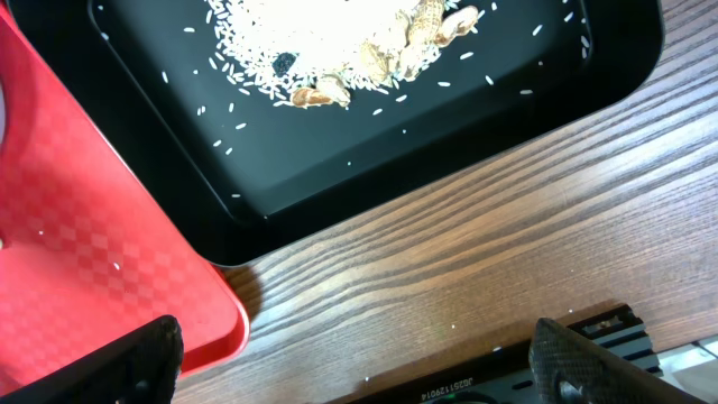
Compared with the spot at pixel (392, 191), the spot at pixel (304, 260) is farther from the lens by 65 millimetres.
Measured from the camera, the spot at pixel (155, 247) is 275 millimetres away.
Between the spot at pixel (323, 134) and the spot at pixel (301, 256), the object deeper in the scene is the spot at pixel (301, 256).
Along the camera's viewing axis, the spot at pixel (590, 285) is 265 millimetres out.
The image puts the spot at pixel (189, 284) at a depth of 288 millimetres.
The real-world distance between the spot at pixel (155, 247) and the spot at pixel (323, 134) is approximately 160 millimetres.
